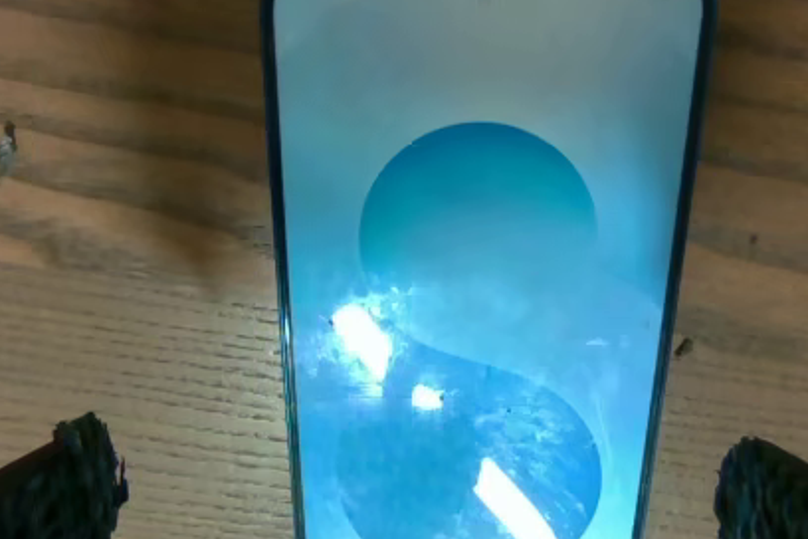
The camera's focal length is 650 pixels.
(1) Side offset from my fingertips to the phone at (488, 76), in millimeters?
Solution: 13 millimeters right
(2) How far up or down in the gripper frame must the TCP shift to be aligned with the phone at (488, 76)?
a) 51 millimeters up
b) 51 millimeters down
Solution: a
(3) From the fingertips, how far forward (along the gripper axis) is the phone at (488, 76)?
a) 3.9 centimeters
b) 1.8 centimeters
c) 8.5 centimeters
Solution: a
